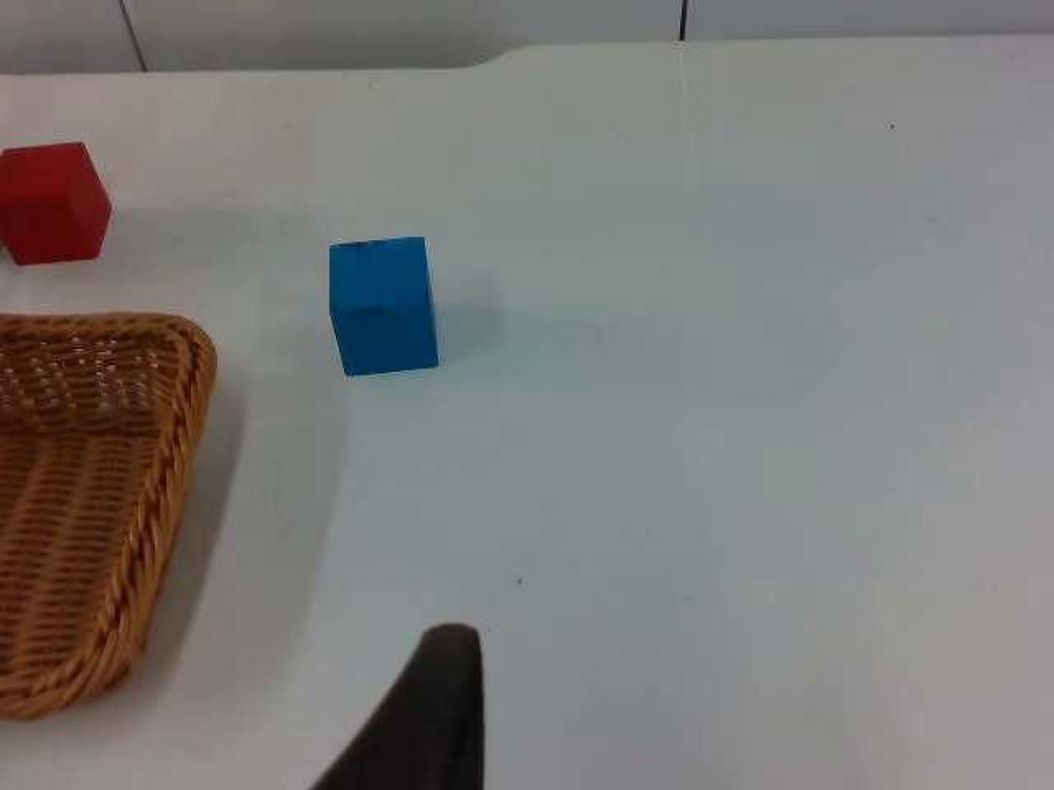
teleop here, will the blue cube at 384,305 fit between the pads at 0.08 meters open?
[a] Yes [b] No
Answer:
a
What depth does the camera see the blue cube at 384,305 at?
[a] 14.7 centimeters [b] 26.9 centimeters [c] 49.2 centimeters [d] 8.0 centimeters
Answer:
c
